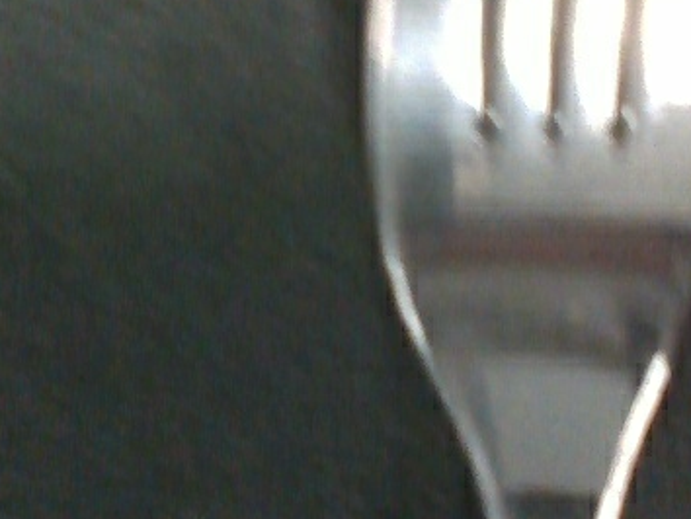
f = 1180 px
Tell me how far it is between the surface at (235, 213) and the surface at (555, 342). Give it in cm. 2.8
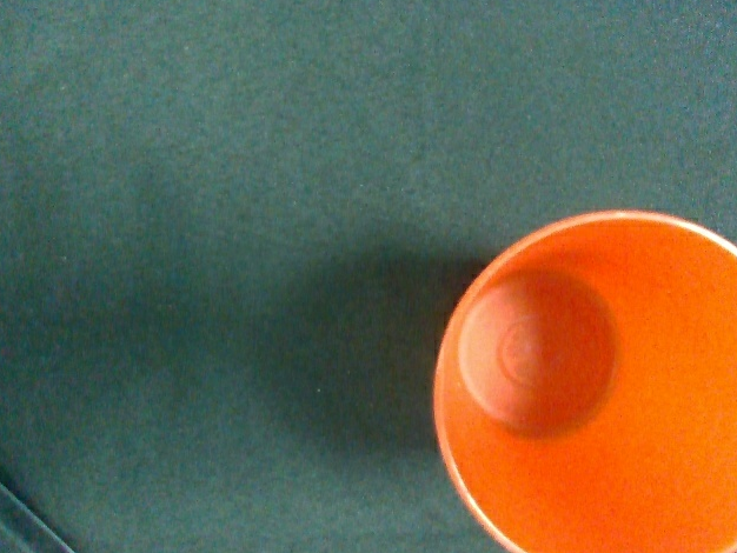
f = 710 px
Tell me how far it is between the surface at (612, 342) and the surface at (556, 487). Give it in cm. 5.7
